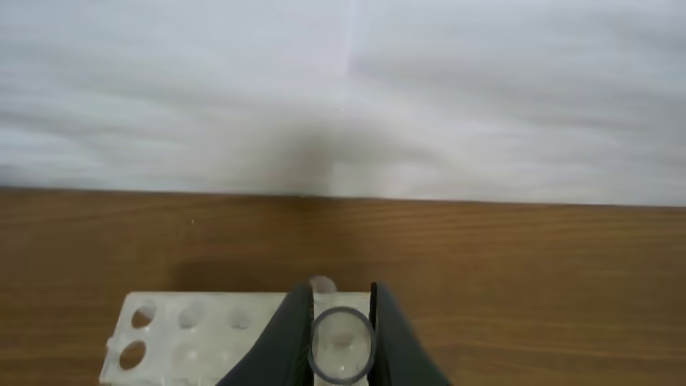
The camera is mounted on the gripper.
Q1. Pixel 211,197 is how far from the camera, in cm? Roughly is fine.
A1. About 39cm from the camera.

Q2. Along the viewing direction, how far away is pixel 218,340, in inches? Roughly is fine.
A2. 9in.

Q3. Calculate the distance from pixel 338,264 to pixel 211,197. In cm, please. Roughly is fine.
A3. Straight line: 16cm.

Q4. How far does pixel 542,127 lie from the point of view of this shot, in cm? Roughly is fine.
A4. Roughly 33cm.

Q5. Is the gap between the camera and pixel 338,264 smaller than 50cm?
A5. Yes.

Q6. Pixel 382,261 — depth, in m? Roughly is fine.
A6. Roughly 0.36m.

